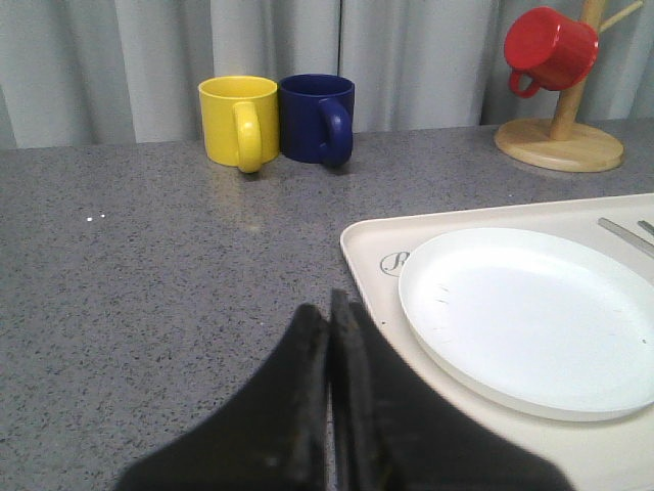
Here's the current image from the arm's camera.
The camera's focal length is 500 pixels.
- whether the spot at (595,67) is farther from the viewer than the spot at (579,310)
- yes
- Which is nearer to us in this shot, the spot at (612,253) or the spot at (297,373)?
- the spot at (297,373)
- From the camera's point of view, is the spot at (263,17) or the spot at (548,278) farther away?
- the spot at (263,17)
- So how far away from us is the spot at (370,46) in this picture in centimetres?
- 61.7 centimeters
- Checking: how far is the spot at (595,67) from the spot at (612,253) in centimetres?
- 38.0 centimeters
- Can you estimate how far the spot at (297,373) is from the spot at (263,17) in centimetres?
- 57.7 centimeters
